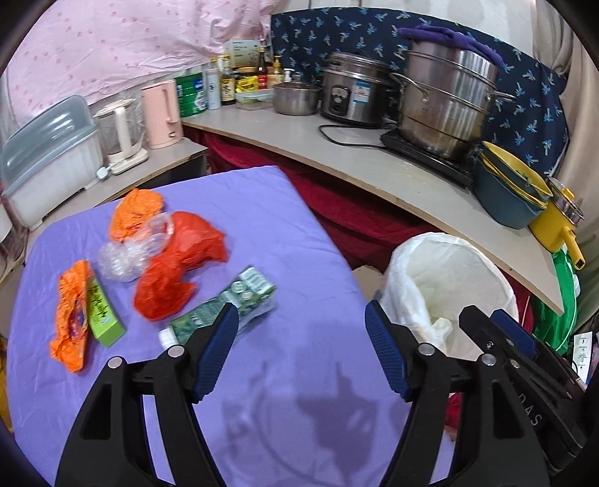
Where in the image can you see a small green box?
[102, 312]

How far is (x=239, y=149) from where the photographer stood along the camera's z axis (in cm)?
65.2

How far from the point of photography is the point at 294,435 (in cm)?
16.8

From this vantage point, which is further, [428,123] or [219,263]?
[428,123]

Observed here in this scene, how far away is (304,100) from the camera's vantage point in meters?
0.71

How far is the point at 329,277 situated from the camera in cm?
31.3

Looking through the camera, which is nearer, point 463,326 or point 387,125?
point 463,326

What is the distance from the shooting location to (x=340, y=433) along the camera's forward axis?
170 mm

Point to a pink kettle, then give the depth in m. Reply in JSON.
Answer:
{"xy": [161, 112], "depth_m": 0.582}

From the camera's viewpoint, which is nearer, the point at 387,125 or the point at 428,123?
the point at 428,123

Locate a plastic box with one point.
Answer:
(45, 157)

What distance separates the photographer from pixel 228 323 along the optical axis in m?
0.10

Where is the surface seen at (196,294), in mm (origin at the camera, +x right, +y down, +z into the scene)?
(-133, 66, 270)

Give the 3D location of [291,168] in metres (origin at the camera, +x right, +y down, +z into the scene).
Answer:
(-0.025, -0.206, 0.615)

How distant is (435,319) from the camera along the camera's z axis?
442 mm

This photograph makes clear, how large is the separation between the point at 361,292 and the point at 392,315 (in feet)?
0.19

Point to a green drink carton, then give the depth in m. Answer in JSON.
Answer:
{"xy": [242, 290], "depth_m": 0.227}

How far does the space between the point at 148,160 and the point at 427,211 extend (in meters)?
0.79

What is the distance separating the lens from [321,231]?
0.38 metres

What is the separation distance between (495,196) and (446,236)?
8.35 inches

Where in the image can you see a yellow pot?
[562,224]

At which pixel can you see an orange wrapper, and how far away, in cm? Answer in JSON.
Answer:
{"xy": [137, 211], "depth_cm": 33.0}

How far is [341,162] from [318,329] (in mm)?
367
